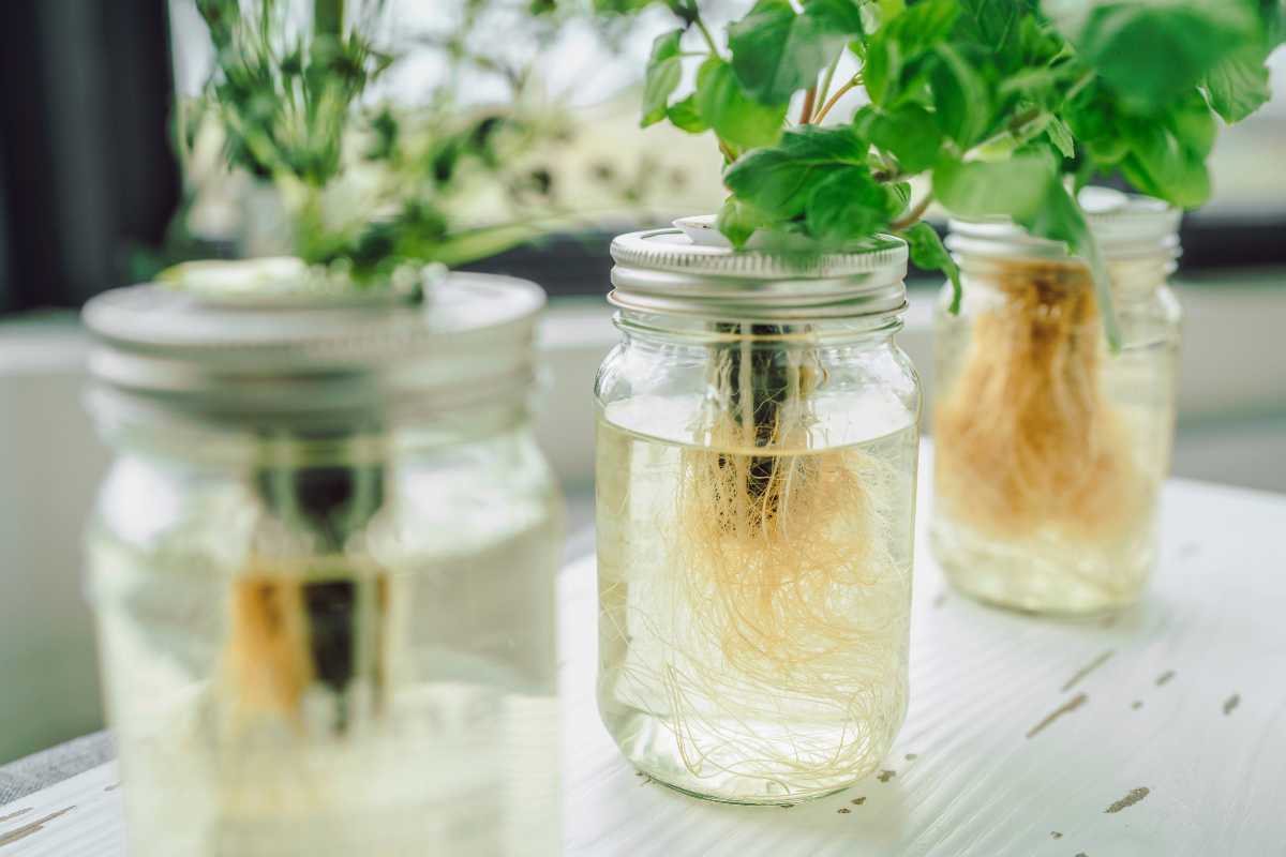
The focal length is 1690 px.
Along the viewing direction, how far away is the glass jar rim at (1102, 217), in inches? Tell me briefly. Around 18.0 inches.
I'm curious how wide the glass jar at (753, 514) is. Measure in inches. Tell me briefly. That'd be about 2.7 inches.
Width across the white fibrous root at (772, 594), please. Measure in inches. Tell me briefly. I'd estimate 2.4 inches.
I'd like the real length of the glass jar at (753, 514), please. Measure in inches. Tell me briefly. I make the glass jar at (753, 514) about 4.8 inches.
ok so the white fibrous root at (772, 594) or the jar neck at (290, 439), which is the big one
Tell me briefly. The white fibrous root is the bigger object.
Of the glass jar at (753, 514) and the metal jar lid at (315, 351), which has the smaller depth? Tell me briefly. Going with the metal jar lid.
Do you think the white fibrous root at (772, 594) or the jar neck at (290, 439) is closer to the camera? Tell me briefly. Going with the jar neck.
